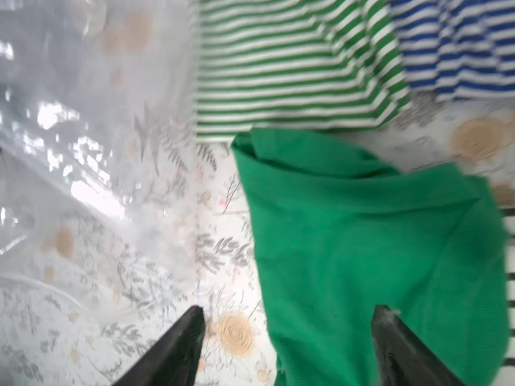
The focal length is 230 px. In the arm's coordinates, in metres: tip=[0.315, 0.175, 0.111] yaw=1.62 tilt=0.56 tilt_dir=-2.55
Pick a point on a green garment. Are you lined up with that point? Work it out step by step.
Green garment: at (366, 234)
Going straight down, the gripper lands at: (323, 260)
Gap right in the image ≈ 0.032 m
Gap up in the image ≈ 0.021 m
Image right, in the arm's axes = (cos(yaw), sin(yaw)) = (cos(1.62), sin(1.62)) = (-0.049, 0.999)
Image up, in the arm's axes = (-sin(yaw), cos(yaw)) = (-0.999, -0.049)
Move = gap right · image right + gap up · image up = 0.032 · (-0.049, 0.999) + 0.021 · (-0.999, -0.049) = (-0.023, 0.031) m
Goal = tip + move = (0.315, 0.175) + (-0.023, 0.031) = (0.292, 0.206) m
Length of the move = √((-0.023)² + 0.031²) = 0.039 m
Lined up (within 0.02 m)? 0.039 ≥ 0.02, so no
